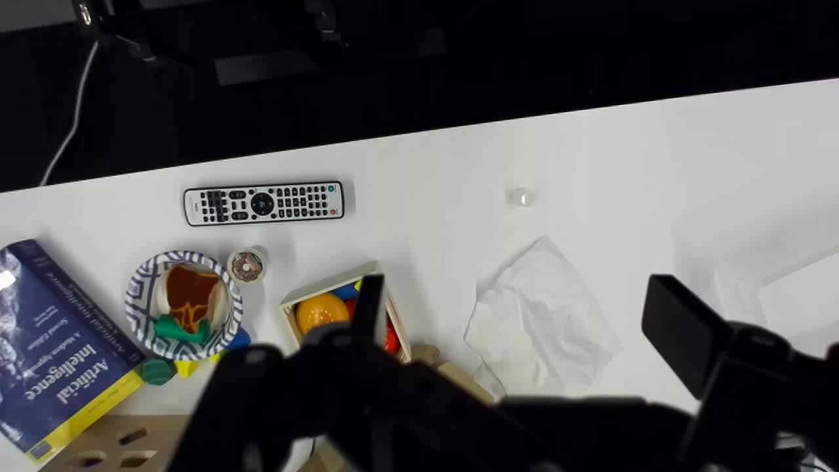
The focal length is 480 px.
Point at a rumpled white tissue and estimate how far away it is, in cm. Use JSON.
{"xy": [545, 322], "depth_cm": 70.8}
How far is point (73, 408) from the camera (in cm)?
62.8
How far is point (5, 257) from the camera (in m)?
0.601
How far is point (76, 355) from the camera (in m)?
0.619
